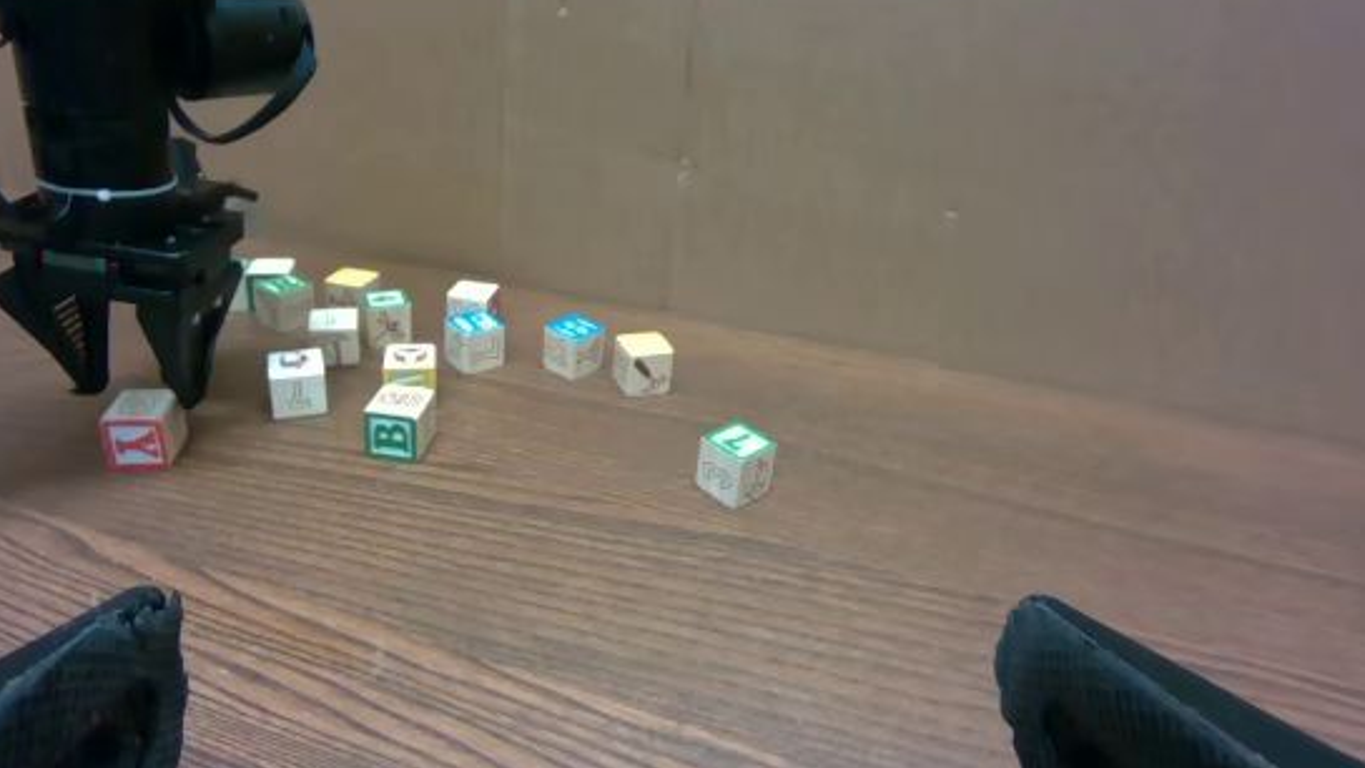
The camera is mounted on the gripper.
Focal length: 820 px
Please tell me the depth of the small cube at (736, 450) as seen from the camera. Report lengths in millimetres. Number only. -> 419
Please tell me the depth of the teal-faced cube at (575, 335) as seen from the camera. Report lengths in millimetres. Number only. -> 533
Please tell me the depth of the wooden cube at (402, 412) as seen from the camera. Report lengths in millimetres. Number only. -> 434
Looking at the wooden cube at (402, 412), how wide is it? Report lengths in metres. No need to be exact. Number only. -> 0.04
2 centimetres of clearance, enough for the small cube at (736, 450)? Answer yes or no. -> no
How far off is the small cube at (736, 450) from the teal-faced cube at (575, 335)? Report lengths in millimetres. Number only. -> 155
